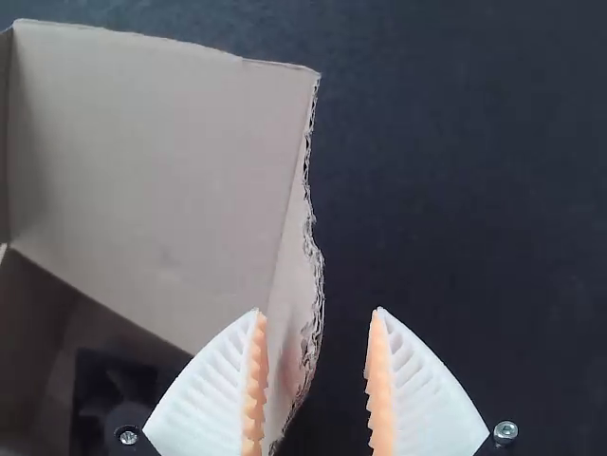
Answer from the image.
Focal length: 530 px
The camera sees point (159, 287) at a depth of 21.1 cm.
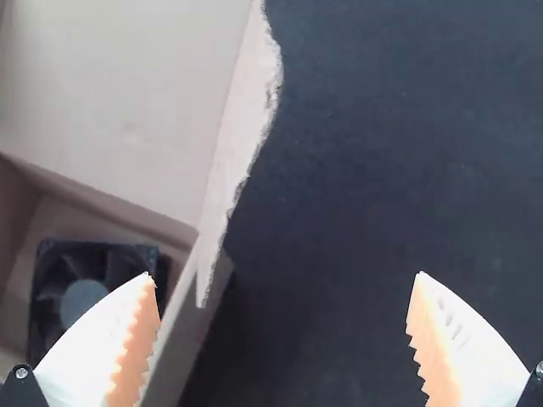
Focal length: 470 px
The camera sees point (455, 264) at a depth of 30.0 cm.
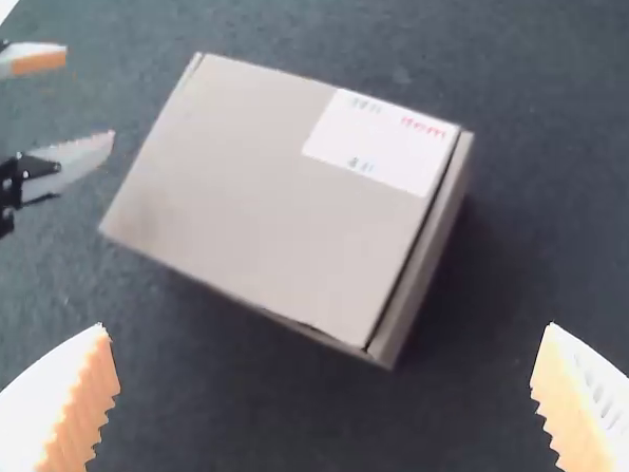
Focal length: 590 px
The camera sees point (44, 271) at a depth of 42.7 cm.
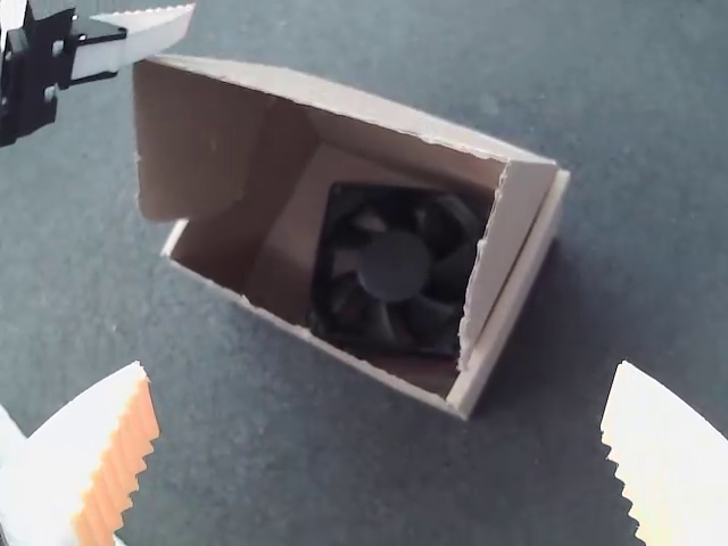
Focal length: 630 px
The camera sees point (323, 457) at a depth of 36.1 cm.
